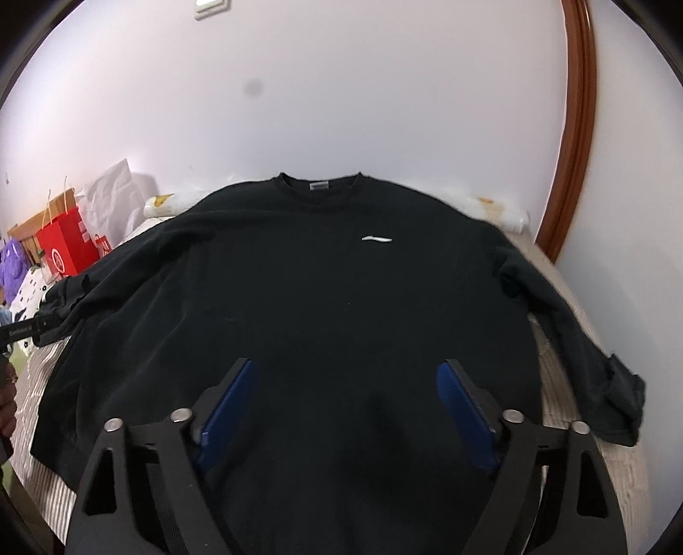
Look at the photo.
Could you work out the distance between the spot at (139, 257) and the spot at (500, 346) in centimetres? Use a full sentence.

The spot at (139, 257) and the spot at (500, 346) sit about 48.4 cm from each other.

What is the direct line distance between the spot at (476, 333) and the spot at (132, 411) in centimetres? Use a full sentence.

The real-world distance between the spot at (476, 333) and the spot at (132, 411) is approximately 35.3 cm.

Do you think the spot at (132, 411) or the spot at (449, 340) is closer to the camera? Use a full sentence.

Of the spot at (132, 411) and the spot at (449, 340), nearest the camera position is the spot at (132, 411).

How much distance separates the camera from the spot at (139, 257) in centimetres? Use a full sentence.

The depth at the spot at (139, 257) is 30.0 cm.

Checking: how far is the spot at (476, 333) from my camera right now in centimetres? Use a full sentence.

The distance from the camera to the spot at (476, 333) is 26.1 cm.

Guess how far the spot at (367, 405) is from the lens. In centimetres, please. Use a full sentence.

Along the camera's viewing axis, the spot at (367, 405) is 20.4 cm out.

